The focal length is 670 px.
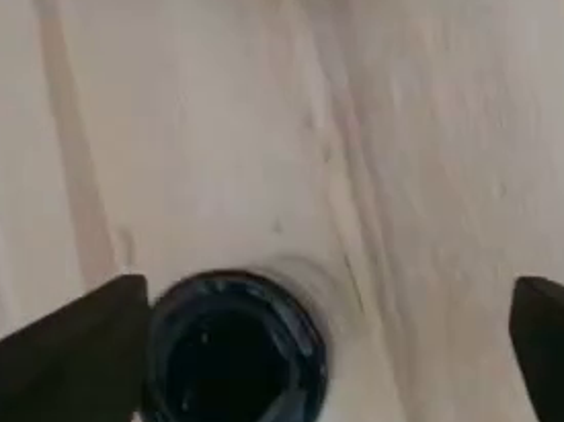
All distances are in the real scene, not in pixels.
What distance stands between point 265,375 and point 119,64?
16.9 centimetres

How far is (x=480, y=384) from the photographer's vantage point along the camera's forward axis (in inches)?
9.57

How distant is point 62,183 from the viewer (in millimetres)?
269

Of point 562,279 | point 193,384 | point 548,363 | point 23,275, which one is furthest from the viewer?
point 23,275

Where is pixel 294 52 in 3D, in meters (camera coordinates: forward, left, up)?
(0.258, -0.005, 0.062)

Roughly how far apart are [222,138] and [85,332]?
0.184m

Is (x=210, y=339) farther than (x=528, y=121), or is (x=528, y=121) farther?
(x=528, y=121)

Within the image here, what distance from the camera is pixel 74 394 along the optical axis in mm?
70

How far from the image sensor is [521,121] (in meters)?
0.245

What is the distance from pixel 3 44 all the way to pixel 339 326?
182 mm

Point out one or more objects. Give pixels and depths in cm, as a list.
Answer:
- dark-lidded jar (230, 373): 14.5 cm

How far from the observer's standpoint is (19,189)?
0.272 meters

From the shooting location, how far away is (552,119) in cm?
24.3

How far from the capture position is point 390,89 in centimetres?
25.2

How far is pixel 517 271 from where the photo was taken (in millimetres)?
243

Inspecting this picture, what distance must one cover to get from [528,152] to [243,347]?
5.85 inches

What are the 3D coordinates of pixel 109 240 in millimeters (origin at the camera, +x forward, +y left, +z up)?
(265, 69, -12)
